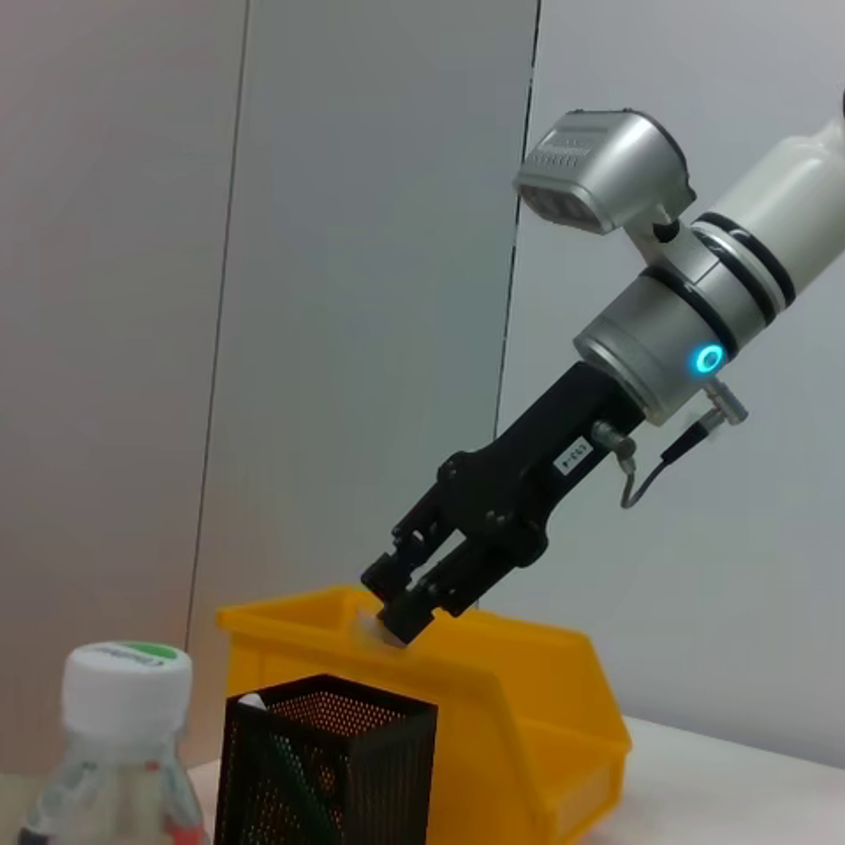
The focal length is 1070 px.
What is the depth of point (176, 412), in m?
0.662
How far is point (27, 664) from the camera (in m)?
0.584
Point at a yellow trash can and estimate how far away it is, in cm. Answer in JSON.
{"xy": [516, 729], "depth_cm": 54.8}
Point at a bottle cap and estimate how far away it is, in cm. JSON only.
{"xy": [125, 690], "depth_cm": 27.1}
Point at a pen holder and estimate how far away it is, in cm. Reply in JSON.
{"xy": [328, 756], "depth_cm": 46.0}
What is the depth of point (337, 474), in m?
0.813
